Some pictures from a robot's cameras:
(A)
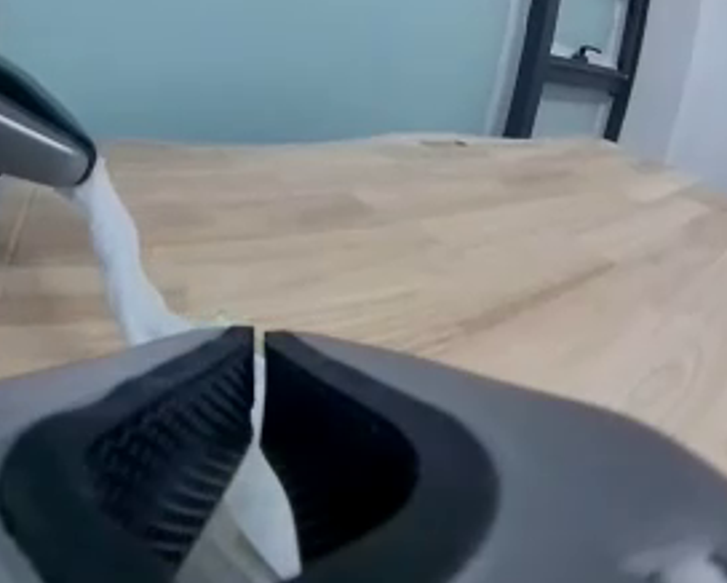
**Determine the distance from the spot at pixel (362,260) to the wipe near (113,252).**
215 millimeters

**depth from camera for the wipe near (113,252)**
189 millimeters

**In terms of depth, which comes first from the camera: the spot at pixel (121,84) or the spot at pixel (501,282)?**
the spot at pixel (501,282)

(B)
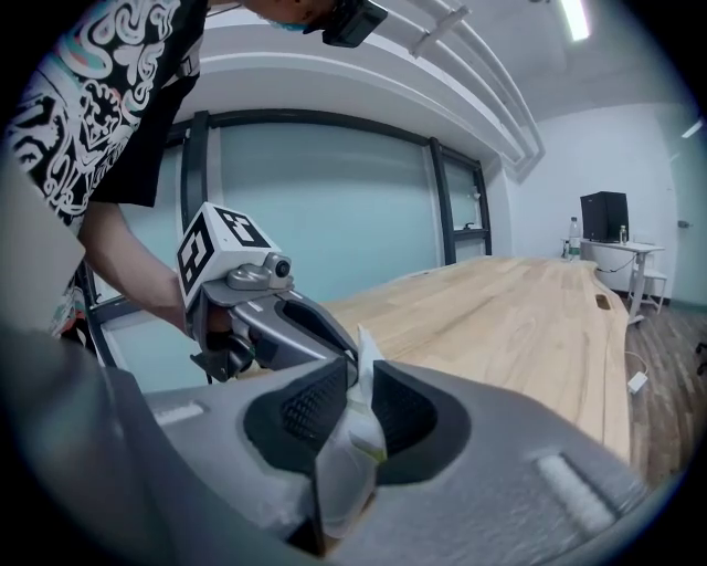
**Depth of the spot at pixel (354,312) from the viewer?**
455 millimeters

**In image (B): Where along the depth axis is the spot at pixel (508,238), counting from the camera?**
1510 millimeters

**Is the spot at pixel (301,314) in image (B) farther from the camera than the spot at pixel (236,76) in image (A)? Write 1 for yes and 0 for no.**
0

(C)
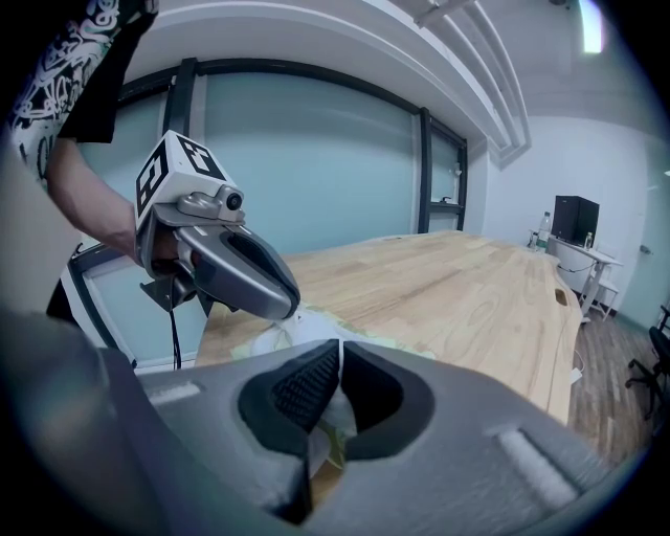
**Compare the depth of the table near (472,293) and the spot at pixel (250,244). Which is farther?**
the table near (472,293)

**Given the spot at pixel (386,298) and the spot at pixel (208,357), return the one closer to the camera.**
the spot at pixel (208,357)

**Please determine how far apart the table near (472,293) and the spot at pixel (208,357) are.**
472 millimeters

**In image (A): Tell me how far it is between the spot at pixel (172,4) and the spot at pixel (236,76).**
230 millimeters

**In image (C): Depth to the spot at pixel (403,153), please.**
1100 millimeters

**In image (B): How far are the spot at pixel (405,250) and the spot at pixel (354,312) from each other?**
927 millimeters

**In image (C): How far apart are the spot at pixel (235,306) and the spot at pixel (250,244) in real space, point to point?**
67 millimeters

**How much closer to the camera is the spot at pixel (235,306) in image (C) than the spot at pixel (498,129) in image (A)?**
1335 millimeters

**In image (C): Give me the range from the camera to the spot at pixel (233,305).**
103 millimeters

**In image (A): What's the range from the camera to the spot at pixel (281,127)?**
963 millimeters

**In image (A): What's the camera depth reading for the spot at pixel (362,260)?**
362 millimeters

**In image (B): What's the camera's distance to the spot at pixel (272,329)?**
109 millimeters

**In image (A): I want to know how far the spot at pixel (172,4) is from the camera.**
623 millimeters

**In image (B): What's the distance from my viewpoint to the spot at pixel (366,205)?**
1050 millimeters

